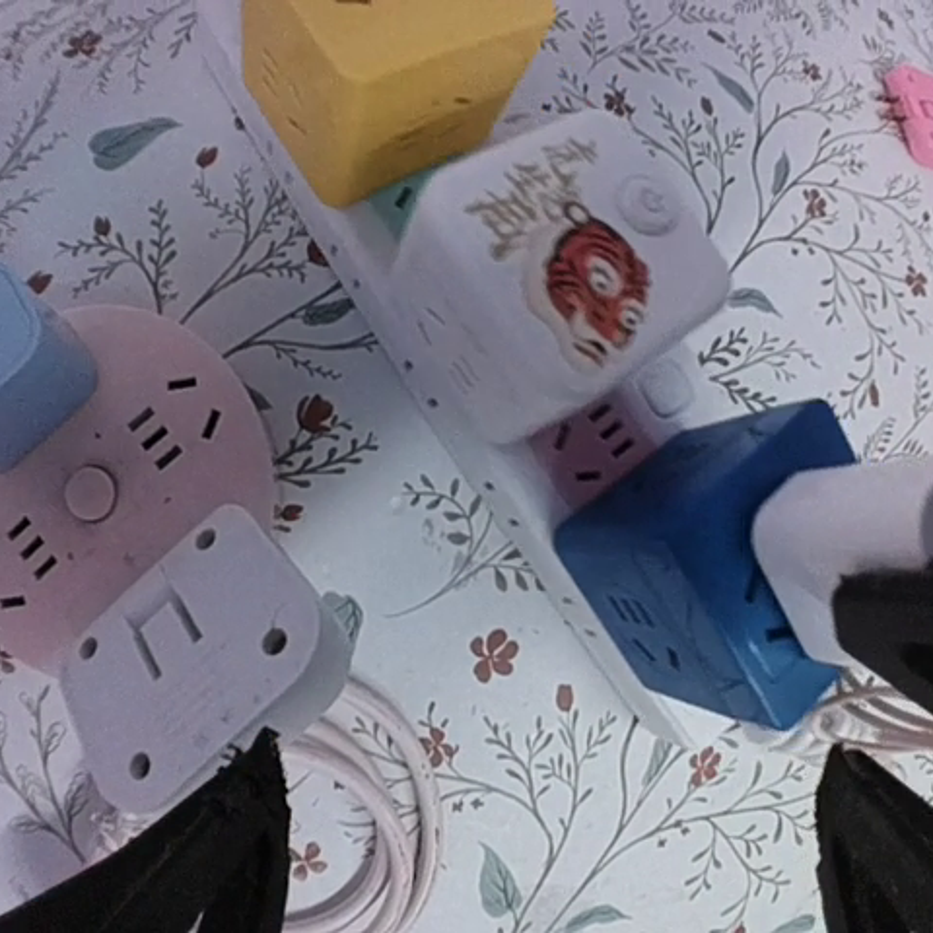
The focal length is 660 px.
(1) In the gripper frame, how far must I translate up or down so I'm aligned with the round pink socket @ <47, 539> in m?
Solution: 0.01 m up
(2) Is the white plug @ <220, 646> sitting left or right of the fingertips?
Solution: left
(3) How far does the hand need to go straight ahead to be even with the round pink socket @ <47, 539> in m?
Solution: 0.05 m
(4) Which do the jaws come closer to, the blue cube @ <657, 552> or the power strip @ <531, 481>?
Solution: the blue cube
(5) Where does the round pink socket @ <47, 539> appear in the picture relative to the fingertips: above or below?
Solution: above
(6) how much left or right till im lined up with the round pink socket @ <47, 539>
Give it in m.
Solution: 0.13 m left
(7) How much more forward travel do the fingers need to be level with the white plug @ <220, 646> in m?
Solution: 0.03 m
